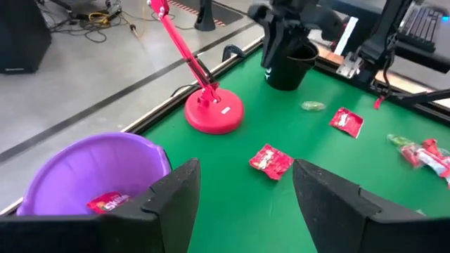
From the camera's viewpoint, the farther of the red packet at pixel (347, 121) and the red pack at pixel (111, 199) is the red packet.
